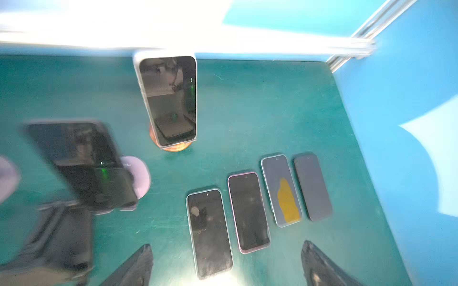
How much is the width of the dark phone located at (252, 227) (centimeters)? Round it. 7 cm.
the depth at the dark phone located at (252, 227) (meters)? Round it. 0.34 m.
